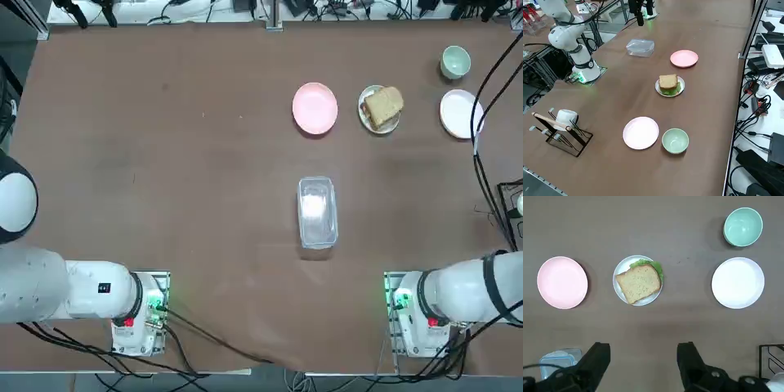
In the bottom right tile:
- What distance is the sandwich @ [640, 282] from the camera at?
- Depth: 53.6 centimeters.
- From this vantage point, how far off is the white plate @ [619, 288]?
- Around 59.3 centimeters.
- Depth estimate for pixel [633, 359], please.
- I'd estimate 64.3 centimeters.
